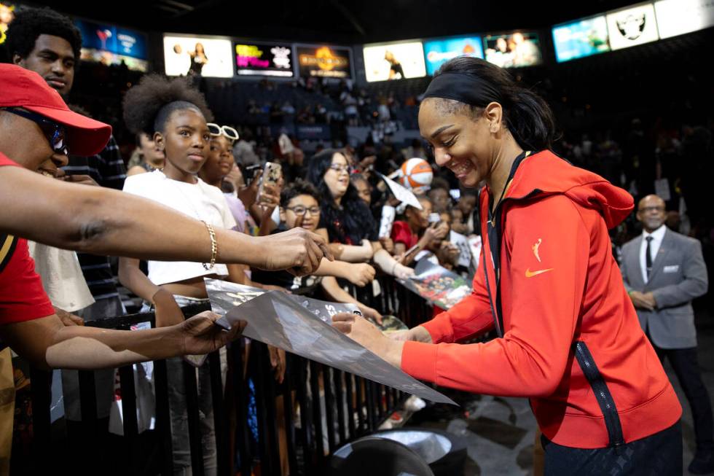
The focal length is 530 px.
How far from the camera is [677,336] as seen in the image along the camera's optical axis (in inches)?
182

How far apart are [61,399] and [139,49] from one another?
18.5 meters

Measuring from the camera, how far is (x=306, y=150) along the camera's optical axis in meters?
18.0

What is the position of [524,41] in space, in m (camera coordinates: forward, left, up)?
(23.33, -7.33, 8.60)

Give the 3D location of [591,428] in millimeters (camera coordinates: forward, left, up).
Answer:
(1512, -666, -540)

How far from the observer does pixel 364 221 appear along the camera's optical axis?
4559 mm

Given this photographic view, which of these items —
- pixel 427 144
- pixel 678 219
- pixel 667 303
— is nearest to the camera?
pixel 427 144

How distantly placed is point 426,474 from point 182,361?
3.92ft

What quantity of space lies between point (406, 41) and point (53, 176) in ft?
74.4

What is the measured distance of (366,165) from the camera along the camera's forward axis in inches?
247

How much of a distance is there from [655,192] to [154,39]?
16.5m

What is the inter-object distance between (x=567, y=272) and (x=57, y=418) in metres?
2.02

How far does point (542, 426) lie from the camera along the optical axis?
5.40 ft

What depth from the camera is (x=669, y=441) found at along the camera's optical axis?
5.10ft

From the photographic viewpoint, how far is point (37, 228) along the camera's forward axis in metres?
1.02

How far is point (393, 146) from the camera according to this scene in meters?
17.7

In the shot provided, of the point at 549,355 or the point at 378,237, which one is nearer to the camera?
the point at 549,355

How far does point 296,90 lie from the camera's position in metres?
21.1

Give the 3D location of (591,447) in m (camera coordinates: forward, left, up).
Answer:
(1.52, -0.67, -0.60)

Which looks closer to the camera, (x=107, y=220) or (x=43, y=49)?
(x=107, y=220)

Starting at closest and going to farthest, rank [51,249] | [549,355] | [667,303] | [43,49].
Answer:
[549,355] → [51,249] → [43,49] → [667,303]

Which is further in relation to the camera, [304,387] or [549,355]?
[304,387]

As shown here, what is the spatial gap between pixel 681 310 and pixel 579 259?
13.4ft
